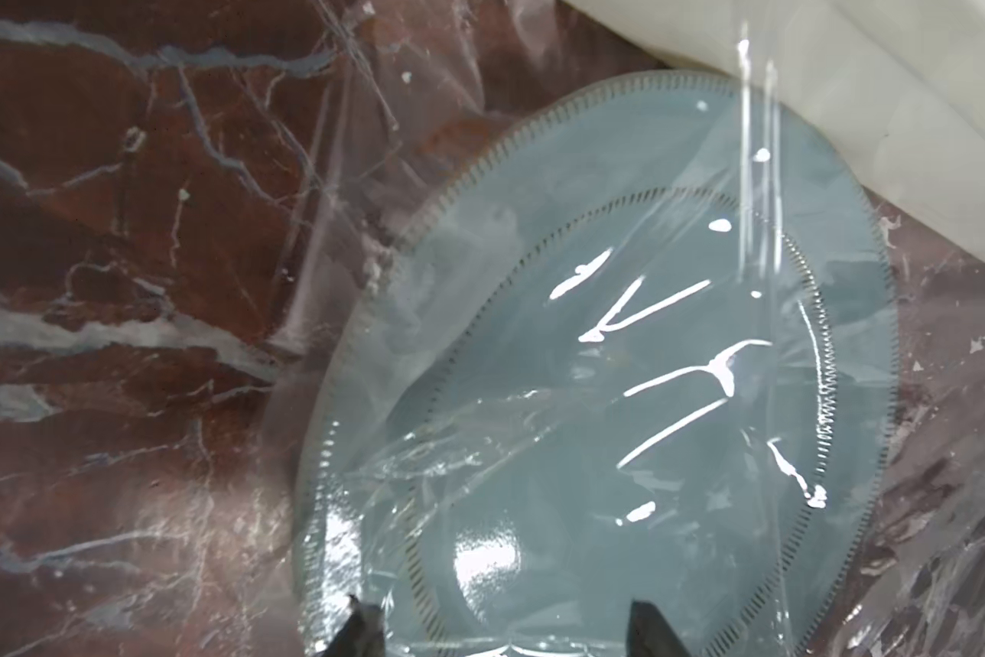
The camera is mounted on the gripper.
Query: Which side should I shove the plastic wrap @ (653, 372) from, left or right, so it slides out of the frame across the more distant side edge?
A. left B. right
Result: B.
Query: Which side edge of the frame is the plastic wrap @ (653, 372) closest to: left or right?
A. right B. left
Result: A.
